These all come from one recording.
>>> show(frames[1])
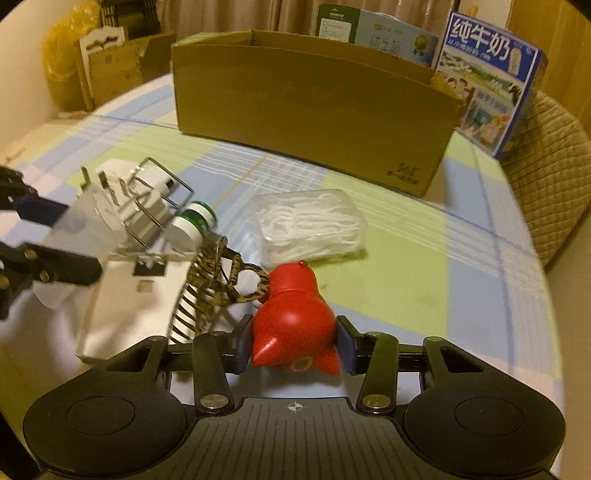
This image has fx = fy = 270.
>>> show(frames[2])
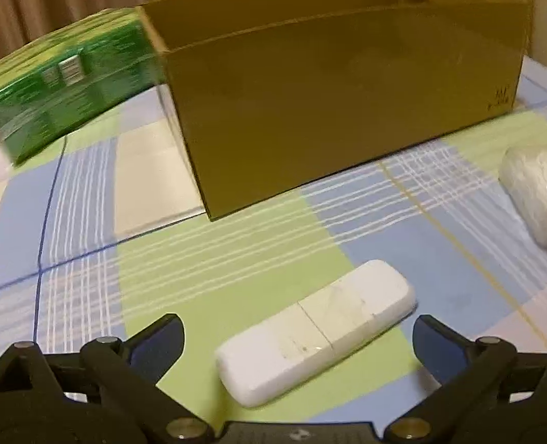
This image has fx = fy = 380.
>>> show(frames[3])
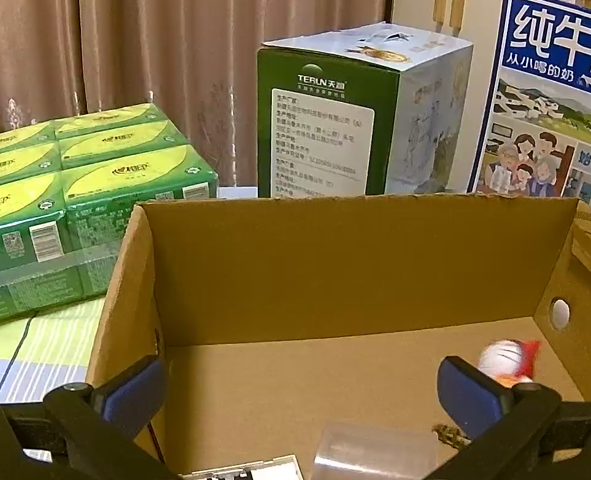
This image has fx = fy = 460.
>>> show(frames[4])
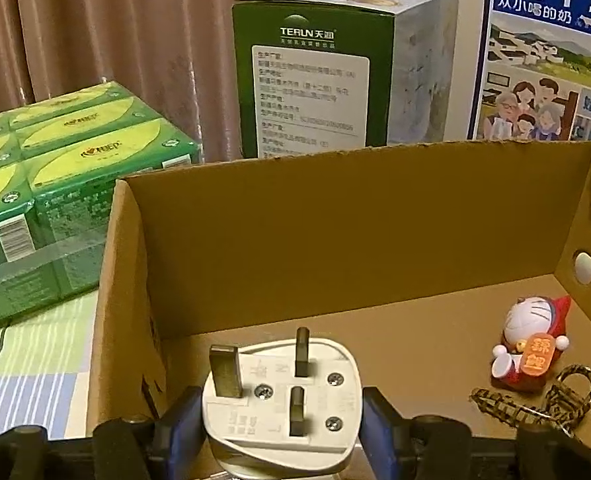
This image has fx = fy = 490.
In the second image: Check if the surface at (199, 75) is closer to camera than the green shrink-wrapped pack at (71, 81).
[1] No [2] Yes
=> [2] Yes
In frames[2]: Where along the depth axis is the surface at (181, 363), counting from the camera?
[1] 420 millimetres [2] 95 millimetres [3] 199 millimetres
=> [3] 199 millimetres
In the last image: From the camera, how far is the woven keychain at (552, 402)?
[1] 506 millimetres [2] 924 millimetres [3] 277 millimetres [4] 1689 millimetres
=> [3] 277 millimetres
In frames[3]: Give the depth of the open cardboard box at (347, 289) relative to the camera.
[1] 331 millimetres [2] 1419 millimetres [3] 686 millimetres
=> [1] 331 millimetres
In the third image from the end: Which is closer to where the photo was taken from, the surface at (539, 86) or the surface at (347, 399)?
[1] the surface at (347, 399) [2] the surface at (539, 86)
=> [1] the surface at (347, 399)
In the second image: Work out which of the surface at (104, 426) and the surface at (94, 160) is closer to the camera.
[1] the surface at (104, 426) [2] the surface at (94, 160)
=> [1] the surface at (104, 426)
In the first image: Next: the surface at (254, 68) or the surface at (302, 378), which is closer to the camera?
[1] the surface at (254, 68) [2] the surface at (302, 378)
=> [2] the surface at (302, 378)
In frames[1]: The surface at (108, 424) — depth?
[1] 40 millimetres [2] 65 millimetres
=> [1] 40 millimetres
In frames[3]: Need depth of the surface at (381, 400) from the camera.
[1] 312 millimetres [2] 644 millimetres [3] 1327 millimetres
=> [1] 312 millimetres
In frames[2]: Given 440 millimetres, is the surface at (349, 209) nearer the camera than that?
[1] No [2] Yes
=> [2] Yes
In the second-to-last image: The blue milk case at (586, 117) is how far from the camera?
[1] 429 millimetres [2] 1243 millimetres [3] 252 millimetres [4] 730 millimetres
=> [1] 429 millimetres
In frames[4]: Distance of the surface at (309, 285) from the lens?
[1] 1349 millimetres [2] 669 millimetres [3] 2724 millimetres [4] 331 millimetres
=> [4] 331 millimetres
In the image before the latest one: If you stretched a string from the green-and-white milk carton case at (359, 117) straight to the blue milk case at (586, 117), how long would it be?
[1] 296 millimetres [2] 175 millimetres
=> [1] 296 millimetres
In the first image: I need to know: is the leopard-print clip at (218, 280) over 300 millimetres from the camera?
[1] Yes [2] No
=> [2] No
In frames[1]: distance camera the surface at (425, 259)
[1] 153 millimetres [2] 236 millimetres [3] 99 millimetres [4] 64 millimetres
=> [2] 236 millimetres
